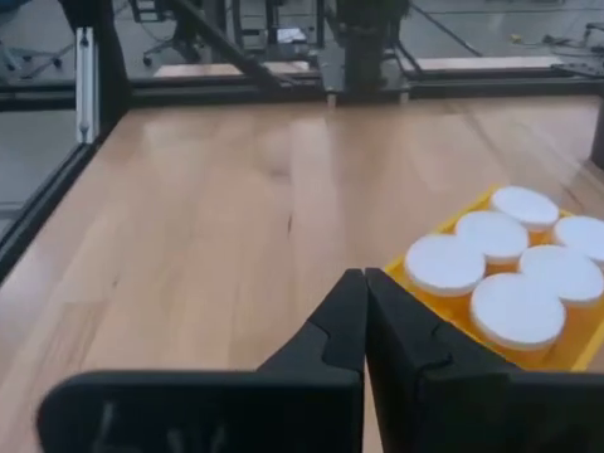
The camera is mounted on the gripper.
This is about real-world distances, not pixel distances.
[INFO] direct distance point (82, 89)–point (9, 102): 16.8 centimeters
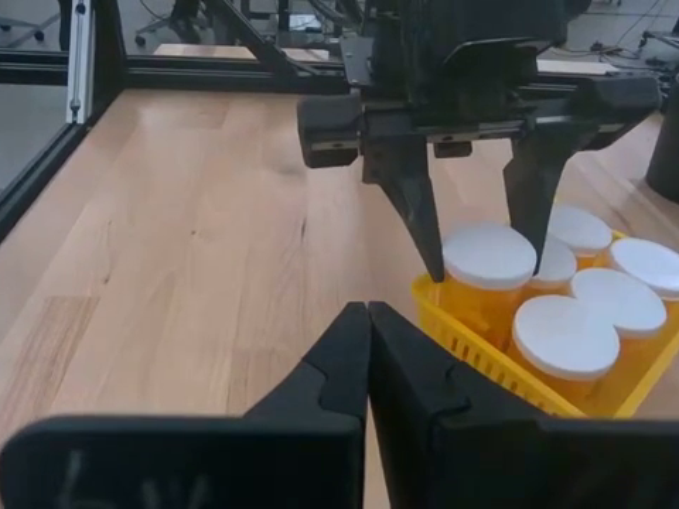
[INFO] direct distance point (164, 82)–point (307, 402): 62.0 centimeters
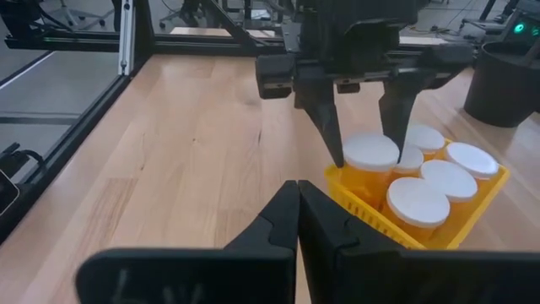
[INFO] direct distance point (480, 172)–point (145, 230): 31.8 centimeters
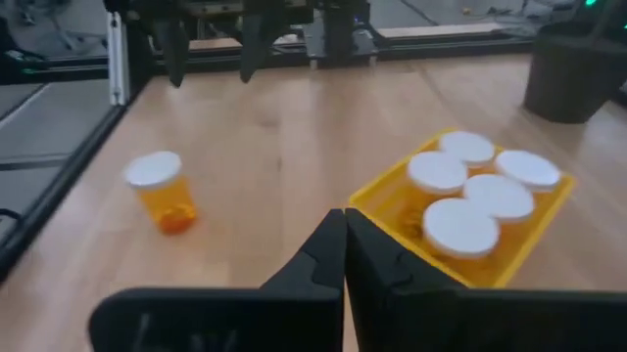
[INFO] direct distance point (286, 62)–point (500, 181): 45.3 centimeters
